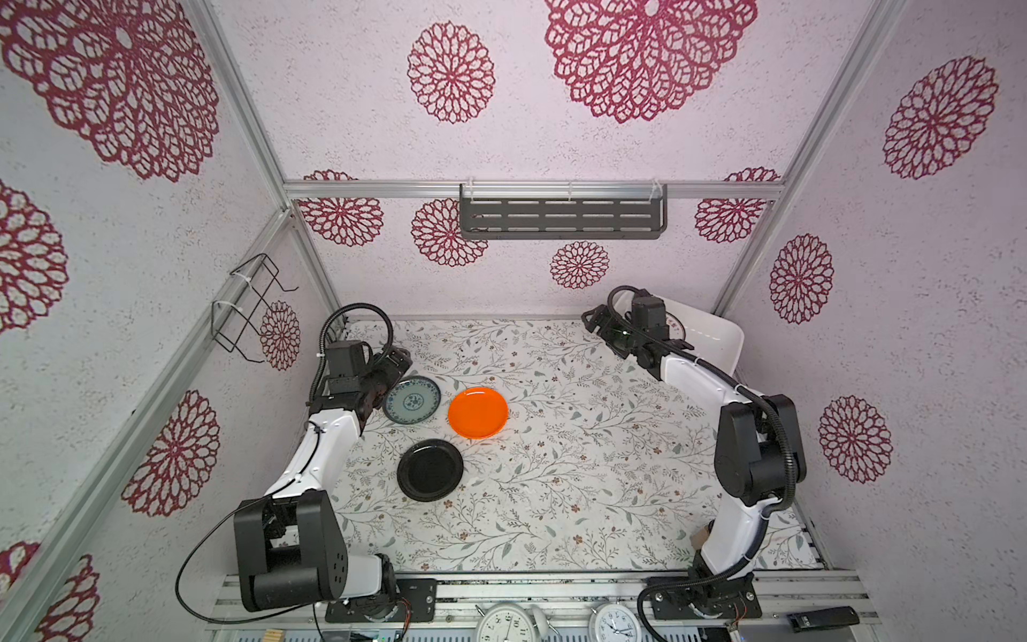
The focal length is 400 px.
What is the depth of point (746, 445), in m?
0.515
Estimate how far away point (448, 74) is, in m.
0.789
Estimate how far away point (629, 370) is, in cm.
111.5
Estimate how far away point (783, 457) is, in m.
0.455
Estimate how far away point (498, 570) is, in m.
0.795
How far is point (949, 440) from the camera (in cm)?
62.3
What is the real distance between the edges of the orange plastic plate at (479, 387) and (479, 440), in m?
0.141
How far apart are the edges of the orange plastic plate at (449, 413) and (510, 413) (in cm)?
16.0
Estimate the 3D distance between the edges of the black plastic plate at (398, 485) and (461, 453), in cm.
15.2
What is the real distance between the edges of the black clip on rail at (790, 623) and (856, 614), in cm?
11.4
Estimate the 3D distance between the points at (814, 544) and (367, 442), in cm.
102.9
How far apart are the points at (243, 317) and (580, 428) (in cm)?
77.5
